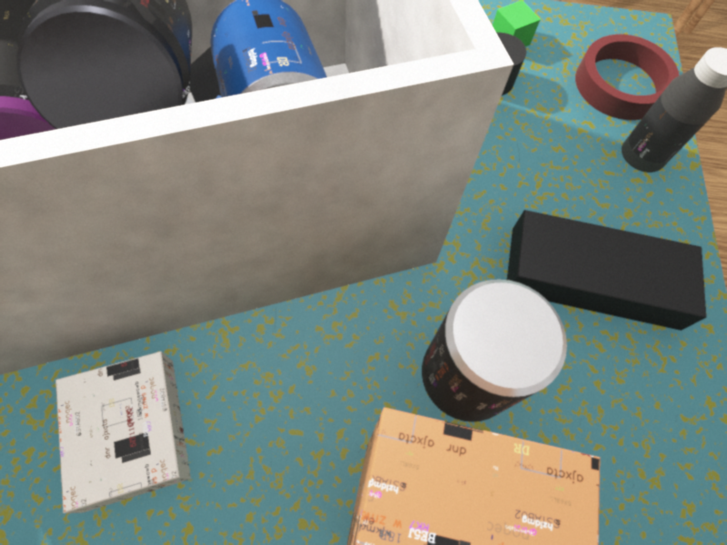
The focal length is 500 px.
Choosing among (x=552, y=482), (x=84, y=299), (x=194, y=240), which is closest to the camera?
(x=552, y=482)

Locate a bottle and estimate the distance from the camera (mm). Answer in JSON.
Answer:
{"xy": [678, 113], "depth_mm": 425}

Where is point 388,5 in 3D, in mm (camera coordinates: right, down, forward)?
(18, -188, 353)

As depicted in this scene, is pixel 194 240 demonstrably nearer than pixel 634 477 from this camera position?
Yes

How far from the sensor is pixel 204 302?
1.239 feet

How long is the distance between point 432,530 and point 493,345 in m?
0.123

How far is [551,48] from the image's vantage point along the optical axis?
0.557 m

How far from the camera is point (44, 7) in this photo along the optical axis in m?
0.238

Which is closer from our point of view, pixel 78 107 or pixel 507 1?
pixel 78 107

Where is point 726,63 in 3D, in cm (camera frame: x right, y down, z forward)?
(28.6, -16.5, 39.4)

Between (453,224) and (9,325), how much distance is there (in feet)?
1.140

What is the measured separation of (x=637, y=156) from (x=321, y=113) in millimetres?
379

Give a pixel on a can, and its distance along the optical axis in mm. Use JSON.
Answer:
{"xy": [492, 351], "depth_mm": 295}

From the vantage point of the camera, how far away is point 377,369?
39.9cm

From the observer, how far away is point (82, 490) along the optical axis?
0.329 m

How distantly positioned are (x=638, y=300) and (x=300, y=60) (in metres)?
0.311

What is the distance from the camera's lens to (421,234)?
382 millimetres

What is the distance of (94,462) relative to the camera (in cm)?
33.6

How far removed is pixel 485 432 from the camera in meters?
0.219

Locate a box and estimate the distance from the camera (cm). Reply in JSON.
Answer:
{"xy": [120, 432], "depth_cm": 34.4}
